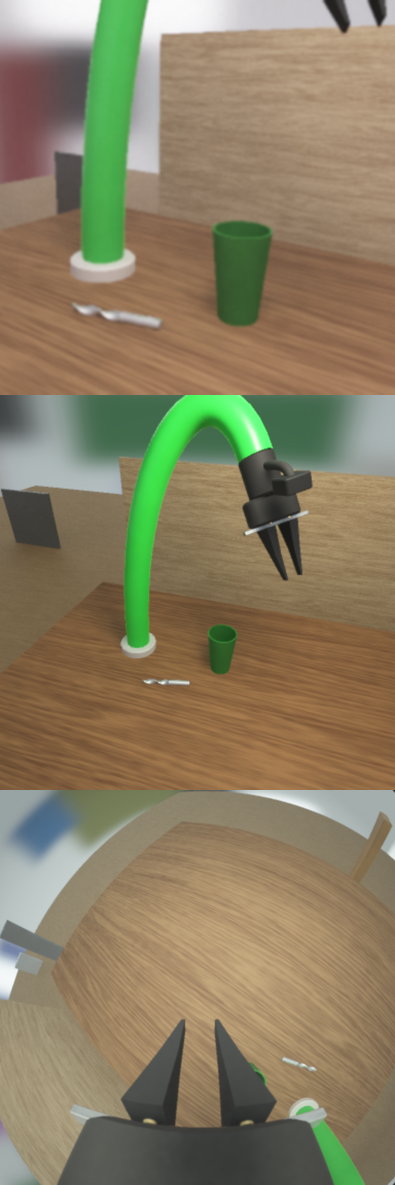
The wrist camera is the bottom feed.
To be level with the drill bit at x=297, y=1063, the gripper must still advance 0.161 metres.
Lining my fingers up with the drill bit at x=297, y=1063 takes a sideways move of 0.252 metres right.
